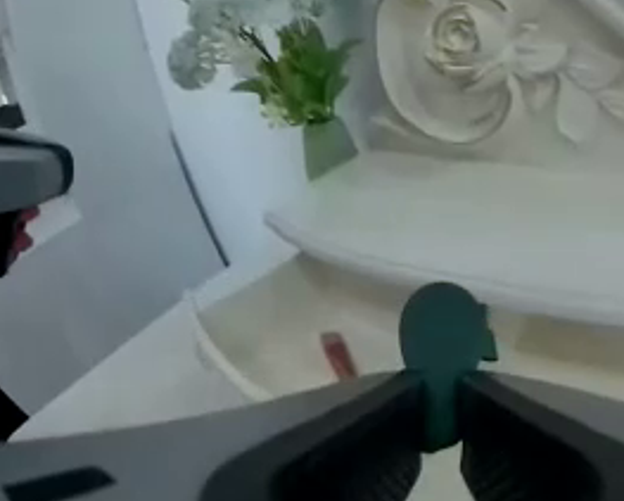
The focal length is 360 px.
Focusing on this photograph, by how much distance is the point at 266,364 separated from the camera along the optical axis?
265 millimetres

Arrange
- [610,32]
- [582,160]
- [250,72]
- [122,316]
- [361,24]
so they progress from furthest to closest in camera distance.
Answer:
[122,316] > [361,24] > [250,72] > [582,160] > [610,32]

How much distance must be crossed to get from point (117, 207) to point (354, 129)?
24.64 inches

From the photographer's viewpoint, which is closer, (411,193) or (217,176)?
(411,193)

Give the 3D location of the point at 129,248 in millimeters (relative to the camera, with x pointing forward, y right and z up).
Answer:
(808, -401, -2)

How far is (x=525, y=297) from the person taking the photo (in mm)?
140

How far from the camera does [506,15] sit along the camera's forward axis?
168 mm

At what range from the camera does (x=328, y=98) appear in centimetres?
29.7

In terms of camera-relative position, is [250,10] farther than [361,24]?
No

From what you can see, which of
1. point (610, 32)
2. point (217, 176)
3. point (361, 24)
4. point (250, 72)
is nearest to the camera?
point (610, 32)

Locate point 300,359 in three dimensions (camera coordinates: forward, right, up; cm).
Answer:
(26.2, -1.0, -7.7)

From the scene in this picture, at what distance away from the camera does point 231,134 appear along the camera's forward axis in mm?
611

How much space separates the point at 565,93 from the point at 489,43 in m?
0.060

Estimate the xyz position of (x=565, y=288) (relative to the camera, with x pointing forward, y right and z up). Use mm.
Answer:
(131, 108, -21)

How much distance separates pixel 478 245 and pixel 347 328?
12.3 cm

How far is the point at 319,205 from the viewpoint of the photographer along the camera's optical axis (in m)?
0.268

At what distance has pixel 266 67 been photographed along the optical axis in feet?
0.829

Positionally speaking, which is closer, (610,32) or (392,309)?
(610,32)

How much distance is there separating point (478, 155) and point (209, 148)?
573 millimetres

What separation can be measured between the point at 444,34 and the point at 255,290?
215 millimetres

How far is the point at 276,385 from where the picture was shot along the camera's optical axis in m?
0.251

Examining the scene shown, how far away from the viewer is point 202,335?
0.677 ft

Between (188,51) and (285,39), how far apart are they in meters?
0.072
